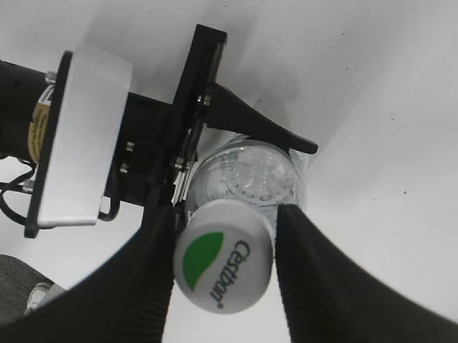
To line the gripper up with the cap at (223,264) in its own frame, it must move 5 millimetres down.
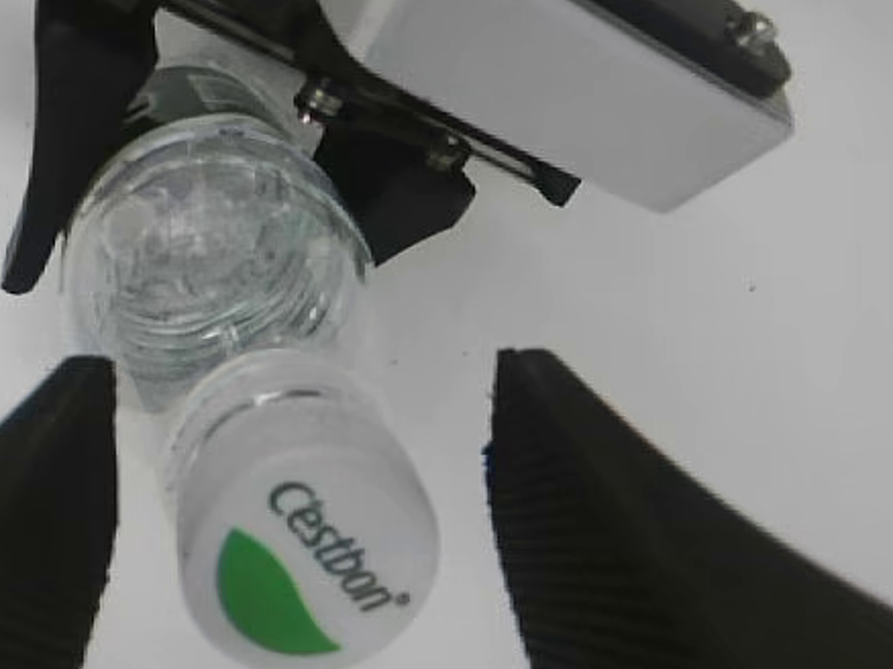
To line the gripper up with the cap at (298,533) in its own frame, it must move 14 millimetres down.
